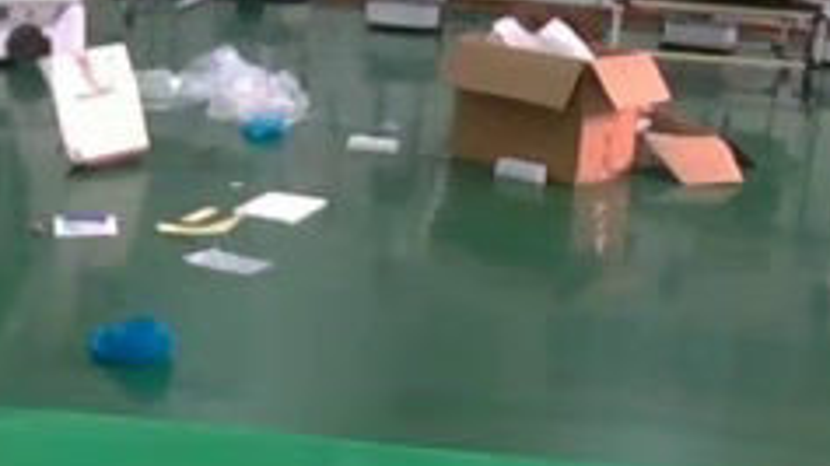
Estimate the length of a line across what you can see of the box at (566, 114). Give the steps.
Physical span ≈ 60.8 cm
Opposite edges: (456, 102), (640, 123)
Span in the image = √((640 − 456)² + (123 − 102)²) = 185 px
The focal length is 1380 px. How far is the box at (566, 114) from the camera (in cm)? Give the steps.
Distance from the camera = focal length × physical span ÷ span in the image = 1380 × 60.8 ÷ 185 = 453.5 cm
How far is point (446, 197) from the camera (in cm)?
413.7
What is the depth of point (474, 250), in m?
3.688
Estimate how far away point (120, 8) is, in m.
6.239
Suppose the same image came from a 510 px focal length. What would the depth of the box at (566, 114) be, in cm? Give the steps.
Distance from the camera = focal length × physical span ÷ span in the image = 510 × 60.8 ÷ 185 = 167.6 cm
